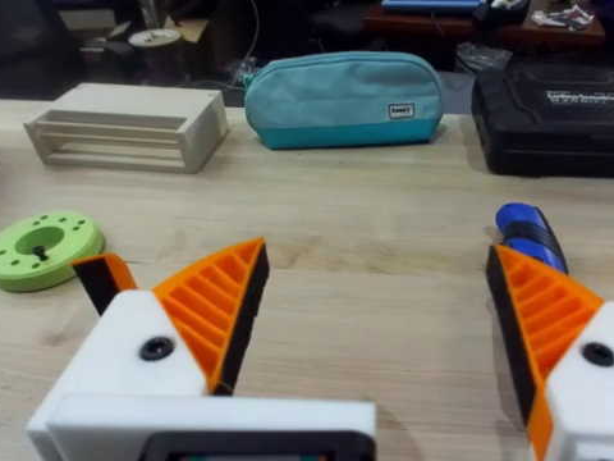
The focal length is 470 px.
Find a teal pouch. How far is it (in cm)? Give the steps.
Position in the image: (344, 97)
Endpoints: (244, 104), (442, 94)
Span in pixels = sqrt((442 - 244)**2 + (104 - 94)**2) = 198 px
Real span ~ 23.6 cm
Depth = focal length * real span / span in pixels = 470 * 23.6 / 198 = 56.0 cm
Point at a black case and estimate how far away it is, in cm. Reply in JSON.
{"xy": [589, 122], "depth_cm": 48.9}
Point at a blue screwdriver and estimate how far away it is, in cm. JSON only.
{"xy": [531, 236], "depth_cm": 38.5}
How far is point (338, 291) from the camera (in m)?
0.39
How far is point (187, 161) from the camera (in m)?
0.51
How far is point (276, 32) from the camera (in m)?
2.95
